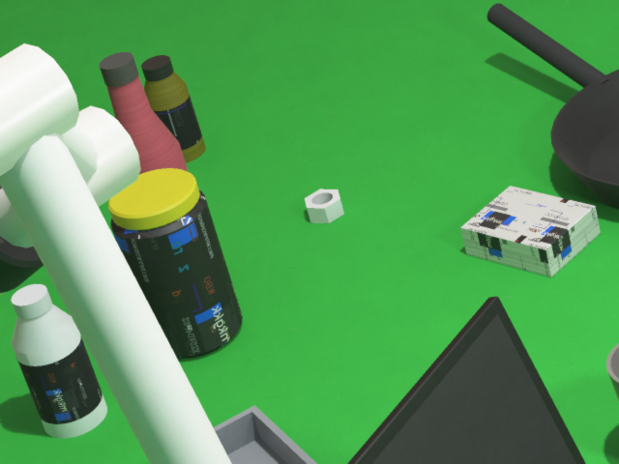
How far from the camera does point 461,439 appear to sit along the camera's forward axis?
1.234m

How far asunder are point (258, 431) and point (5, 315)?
365 millimetres

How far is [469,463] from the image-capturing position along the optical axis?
123.7 cm

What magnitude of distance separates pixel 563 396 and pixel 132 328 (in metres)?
0.491

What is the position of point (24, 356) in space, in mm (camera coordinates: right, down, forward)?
(-229, 100, 1554)

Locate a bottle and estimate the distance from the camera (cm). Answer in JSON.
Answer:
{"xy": [55, 365], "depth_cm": 155.5}

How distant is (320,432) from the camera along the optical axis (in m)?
1.515

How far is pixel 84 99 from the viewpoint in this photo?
2.137 m

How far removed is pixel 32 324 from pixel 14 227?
35.5 cm

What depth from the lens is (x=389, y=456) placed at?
3.887ft

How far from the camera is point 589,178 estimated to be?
1654 millimetres

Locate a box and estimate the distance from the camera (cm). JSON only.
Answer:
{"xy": [530, 230], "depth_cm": 163.5}

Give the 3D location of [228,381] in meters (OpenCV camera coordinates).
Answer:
(-0.067, 0.124, 1.605)

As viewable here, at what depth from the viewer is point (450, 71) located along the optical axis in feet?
6.505

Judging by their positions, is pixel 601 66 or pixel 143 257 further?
pixel 601 66

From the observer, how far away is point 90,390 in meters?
1.584

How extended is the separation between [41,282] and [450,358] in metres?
0.675

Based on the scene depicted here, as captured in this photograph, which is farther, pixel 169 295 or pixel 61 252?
pixel 169 295
